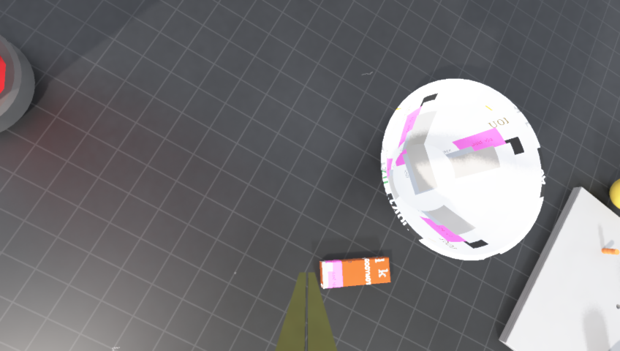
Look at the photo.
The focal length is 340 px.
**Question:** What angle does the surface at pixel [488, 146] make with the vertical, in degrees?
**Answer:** 30

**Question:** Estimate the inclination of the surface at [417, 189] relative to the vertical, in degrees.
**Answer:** 90

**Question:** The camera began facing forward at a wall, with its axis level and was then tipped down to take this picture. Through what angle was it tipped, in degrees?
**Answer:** 76

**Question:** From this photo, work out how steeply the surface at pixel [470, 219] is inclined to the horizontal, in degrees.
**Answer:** 59

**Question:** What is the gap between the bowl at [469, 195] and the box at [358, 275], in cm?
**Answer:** 4.0

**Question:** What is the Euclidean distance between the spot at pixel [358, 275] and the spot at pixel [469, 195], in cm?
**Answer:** 12.9

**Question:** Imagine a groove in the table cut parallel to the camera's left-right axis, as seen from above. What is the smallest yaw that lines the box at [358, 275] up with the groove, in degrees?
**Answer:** 3

